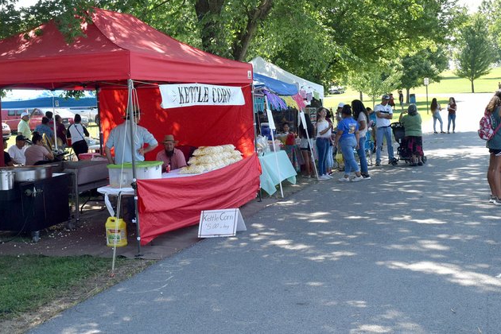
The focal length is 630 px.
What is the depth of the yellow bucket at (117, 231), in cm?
834.4
